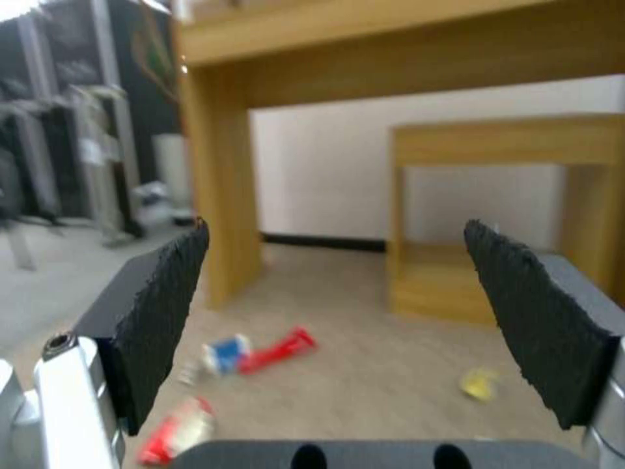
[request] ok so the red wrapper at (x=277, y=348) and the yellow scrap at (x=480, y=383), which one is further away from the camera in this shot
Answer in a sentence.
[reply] Comparing how far the red wrapper at (x=277, y=348) and the yellow scrap at (x=480, y=383) are from the camera, the farther is the red wrapper.
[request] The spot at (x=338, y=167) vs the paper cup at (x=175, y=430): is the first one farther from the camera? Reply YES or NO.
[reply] YES
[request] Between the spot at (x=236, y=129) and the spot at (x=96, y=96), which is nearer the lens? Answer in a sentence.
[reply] In the depth comparison of the spot at (x=96, y=96) and the spot at (x=236, y=129), the closer one is the spot at (x=236, y=129).
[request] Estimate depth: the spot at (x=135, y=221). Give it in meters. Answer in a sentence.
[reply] The spot at (x=135, y=221) appears at a camera distance of 2.04 metres.
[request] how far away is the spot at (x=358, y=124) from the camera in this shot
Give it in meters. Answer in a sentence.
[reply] The distance from the camera to the spot at (x=358, y=124) is 1.51 metres.
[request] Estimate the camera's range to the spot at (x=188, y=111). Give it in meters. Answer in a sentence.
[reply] In camera coordinates, the spot at (x=188, y=111) has a depth of 1.07 metres.
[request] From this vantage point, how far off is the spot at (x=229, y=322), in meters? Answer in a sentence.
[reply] The spot at (x=229, y=322) lies at roughly 1.13 metres from the camera.
